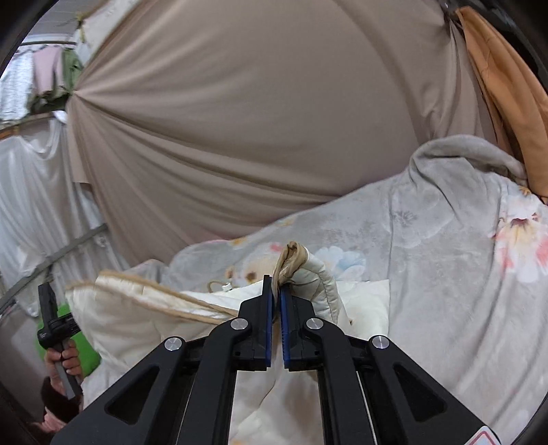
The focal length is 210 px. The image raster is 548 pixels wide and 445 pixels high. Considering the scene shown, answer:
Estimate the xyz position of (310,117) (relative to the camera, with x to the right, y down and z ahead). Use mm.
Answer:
(94, -299, 505)

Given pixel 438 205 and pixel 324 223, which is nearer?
pixel 438 205

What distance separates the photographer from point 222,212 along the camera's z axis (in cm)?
72.8

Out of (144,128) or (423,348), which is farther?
(144,128)

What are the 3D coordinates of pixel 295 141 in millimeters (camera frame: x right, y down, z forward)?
(57, -243, 548)

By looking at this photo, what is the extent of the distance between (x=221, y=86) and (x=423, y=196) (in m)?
0.585

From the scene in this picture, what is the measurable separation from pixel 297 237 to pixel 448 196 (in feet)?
1.310

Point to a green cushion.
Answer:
[82,346]

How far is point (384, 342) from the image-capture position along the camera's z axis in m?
0.059

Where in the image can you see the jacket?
[164, 308]

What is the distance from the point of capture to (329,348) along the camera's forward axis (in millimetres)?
60

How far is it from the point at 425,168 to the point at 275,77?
1.456 ft

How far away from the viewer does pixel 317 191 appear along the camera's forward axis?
64.1 centimetres

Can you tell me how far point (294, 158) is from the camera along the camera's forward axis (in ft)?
1.910

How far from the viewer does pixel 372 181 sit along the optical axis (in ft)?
1.925

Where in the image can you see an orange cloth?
(507, 89)

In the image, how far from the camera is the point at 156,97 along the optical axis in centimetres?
49.0

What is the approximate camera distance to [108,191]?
0.735m

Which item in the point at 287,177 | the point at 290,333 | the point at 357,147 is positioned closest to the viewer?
the point at 290,333

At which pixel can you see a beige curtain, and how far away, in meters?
[240,120], 0.525 meters

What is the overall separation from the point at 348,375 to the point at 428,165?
0.538 m
